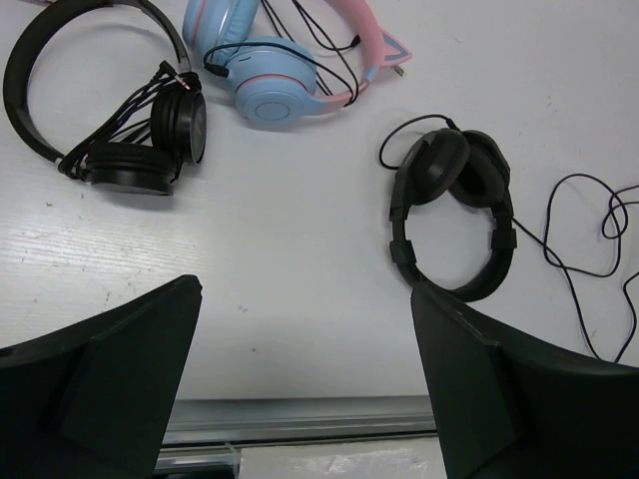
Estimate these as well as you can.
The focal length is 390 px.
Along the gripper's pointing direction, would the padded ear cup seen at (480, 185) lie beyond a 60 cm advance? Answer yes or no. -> No
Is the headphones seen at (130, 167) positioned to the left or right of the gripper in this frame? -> Left
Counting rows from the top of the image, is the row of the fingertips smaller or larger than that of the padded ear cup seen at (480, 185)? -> Larger
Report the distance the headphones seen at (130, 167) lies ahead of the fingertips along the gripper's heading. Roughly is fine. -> Approx. 15 cm
